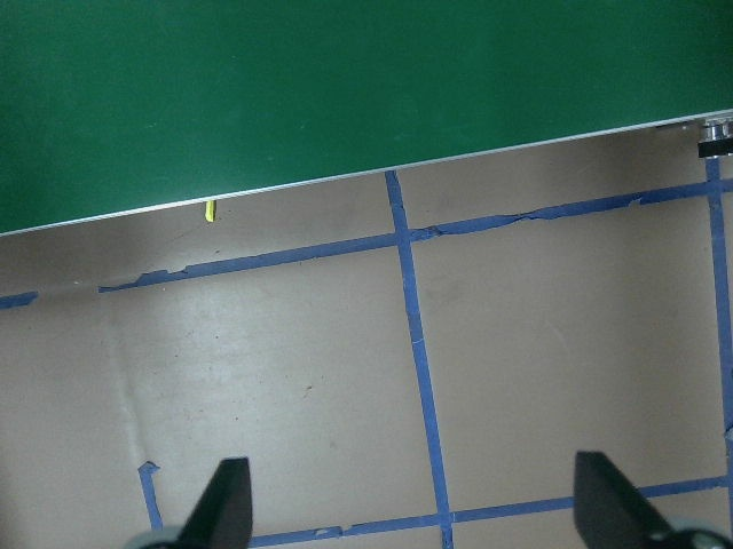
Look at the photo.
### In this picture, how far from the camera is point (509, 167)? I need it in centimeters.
~41.1 cm

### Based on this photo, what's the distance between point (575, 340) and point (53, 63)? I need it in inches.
~16.8 in

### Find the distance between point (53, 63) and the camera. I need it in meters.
~0.344 m

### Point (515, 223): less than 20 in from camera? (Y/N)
Y

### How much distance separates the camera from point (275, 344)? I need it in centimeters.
~43.9 cm

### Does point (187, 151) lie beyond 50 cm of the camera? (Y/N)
N

